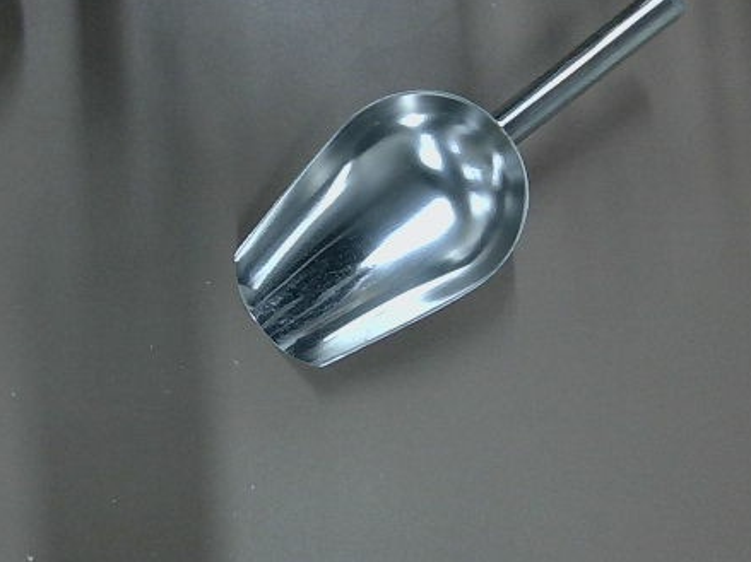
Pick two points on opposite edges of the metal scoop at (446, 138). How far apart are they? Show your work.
Actual size ≈ 7.9 cm
Edges: (402, 94), (524, 216)
Apparent size = sqrt((524 - 402)^2 + (216 - 94)^2) = 173 px
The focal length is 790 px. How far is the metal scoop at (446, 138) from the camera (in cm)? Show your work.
Distance from the camera = focal length * actual size / apparent size = 790 * 7.9 / 173 = 36.1 cm
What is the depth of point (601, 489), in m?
0.390
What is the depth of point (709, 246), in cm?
39.5
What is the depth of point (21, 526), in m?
0.400
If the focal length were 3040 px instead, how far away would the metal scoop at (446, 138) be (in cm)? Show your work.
Distance from the camera = focal length * actual size / apparent size = 3040 * 7.9 / 173 = 138.8 cm
